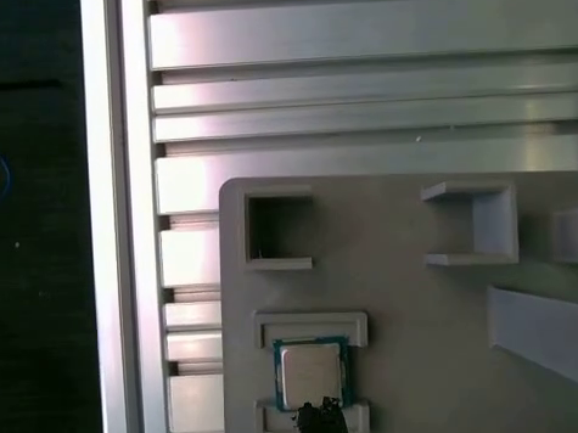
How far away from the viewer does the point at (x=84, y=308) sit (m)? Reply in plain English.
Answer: The distance from the camera to the point at (x=84, y=308) is 1.103 metres.
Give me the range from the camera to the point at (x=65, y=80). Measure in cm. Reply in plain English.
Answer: The point at (x=65, y=80) lies at roughly 114.1 centimetres from the camera.
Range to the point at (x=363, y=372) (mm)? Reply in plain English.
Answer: The camera is separated from the point at (x=363, y=372) by 250 millimetres.
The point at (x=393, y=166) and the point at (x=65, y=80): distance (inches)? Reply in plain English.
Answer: Straight-line distance, the point at (x=393, y=166) to the point at (x=65, y=80): 43.0 inches.
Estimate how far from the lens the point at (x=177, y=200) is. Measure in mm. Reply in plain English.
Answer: Looking through the camera, the point at (x=177, y=200) is about 265 millimetres away.
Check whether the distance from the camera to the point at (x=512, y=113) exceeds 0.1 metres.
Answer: Yes.
